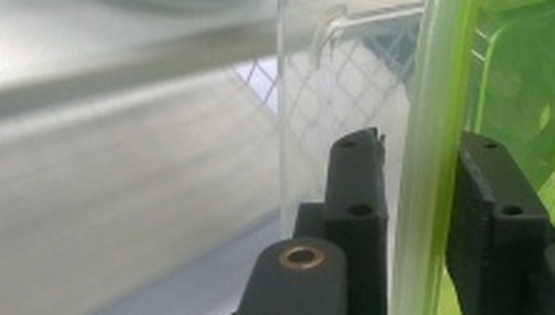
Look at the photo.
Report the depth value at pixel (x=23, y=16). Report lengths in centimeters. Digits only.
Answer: 19.7
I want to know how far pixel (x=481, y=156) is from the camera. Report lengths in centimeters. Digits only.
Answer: 9.7
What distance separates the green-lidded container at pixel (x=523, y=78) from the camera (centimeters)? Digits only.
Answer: 18.4
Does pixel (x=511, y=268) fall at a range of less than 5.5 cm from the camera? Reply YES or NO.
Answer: NO
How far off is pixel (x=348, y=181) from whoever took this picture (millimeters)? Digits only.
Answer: 95
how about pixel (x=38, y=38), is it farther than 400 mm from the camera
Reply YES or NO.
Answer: NO
